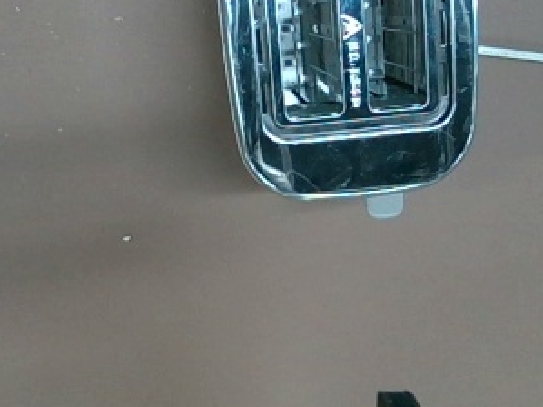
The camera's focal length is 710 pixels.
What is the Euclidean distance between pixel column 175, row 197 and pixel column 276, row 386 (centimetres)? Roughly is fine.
21 cm
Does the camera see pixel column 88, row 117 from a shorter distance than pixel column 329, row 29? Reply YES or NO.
NO
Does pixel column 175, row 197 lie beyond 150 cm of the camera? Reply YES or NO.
NO
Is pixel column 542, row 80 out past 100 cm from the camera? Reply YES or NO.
NO
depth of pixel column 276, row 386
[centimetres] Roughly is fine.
68 cm
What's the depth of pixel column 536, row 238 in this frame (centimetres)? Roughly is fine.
66 cm
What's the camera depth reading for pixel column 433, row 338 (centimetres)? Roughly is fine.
68 cm
